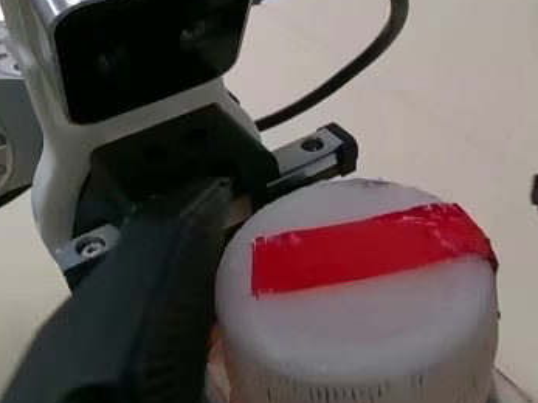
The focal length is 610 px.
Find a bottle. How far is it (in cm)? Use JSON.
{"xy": [357, 394], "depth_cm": 7.7}
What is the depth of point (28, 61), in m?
0.13
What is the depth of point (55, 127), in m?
0.15
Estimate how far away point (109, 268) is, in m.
0.07
